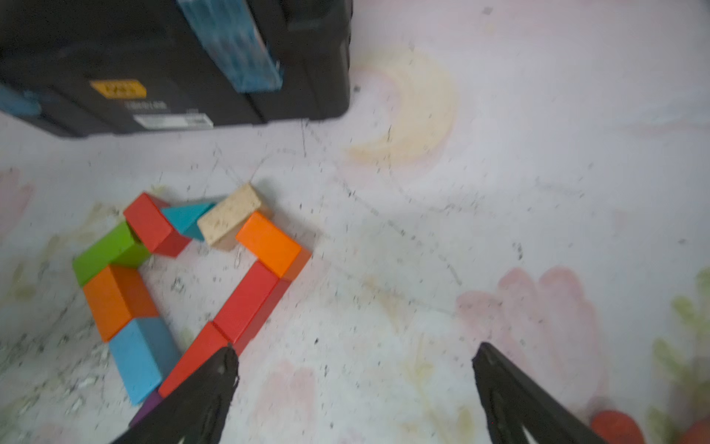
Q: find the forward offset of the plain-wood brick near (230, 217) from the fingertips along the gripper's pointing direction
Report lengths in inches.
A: 5.7 inches
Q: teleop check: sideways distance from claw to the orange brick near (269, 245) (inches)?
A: Left by 2.9 inches
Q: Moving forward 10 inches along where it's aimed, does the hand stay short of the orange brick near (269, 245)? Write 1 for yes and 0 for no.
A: 0
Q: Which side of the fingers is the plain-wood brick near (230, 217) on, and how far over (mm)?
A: Left by 115 millimeters
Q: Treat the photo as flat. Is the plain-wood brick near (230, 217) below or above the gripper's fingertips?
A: Above
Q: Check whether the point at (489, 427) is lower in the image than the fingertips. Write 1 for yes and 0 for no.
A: 1
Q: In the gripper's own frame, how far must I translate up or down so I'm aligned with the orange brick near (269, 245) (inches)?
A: Down by 1.2 inches
